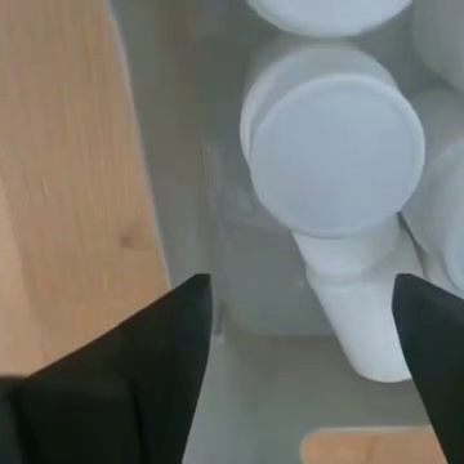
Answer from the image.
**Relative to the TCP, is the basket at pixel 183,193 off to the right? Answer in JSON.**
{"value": false}

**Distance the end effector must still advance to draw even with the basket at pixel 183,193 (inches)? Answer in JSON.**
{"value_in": 2.4}

